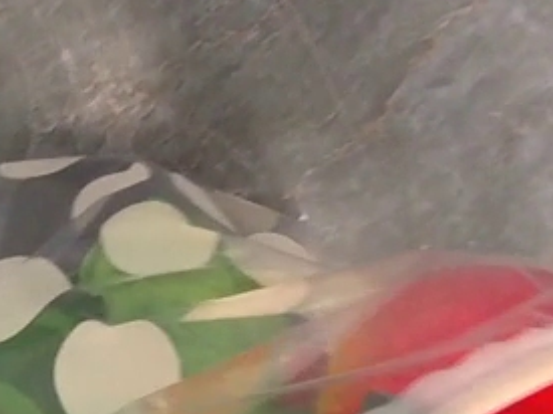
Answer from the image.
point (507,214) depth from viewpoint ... 40 cm
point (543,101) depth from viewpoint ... 39 cm
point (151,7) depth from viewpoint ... 32 cm
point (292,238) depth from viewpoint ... 36 cm
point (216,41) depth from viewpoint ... 33 cm
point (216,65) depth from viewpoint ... 33 cm
